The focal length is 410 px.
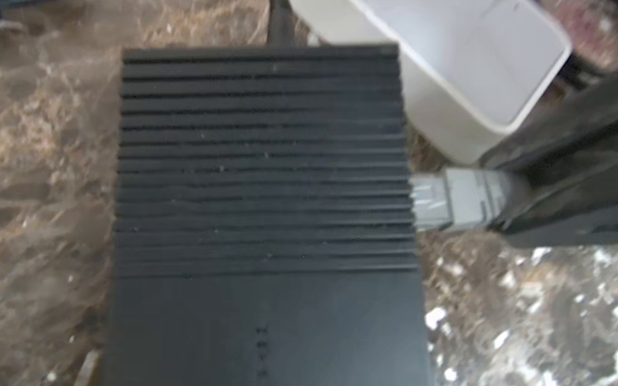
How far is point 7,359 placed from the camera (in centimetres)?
9.9

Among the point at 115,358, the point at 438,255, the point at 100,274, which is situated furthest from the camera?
the point at 438,255

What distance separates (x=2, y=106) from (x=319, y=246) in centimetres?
11.1

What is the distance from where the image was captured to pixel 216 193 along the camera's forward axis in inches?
3.42

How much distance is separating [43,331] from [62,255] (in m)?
0.020

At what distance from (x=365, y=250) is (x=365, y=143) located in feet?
0.075

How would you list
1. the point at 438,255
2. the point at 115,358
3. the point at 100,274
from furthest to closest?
the point at 438,255
the point at 100,274
the point at 115,358

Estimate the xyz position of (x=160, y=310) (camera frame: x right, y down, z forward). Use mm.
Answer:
(-30, 22, 79)

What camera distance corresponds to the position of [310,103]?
95 millimetres

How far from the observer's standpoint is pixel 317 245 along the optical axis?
87mm

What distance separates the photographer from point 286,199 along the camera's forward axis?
89mm

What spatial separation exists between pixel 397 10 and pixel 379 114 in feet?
0.262

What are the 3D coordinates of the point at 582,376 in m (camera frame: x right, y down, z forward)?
(0.095, 0.060, 0.150)

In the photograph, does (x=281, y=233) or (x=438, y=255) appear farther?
(x=438, y=255)

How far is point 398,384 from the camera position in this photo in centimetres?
8.1

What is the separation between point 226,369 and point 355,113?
58 millimetres

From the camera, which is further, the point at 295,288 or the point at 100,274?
the point at 100,274

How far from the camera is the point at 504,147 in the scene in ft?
0.352

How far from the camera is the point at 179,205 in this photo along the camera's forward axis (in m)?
0.086

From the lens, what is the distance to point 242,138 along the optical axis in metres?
0.091

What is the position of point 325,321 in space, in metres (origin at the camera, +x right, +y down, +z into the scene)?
(0.003, 0.024, 0.082)

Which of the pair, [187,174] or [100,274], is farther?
[100,274]

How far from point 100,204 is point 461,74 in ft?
0.428
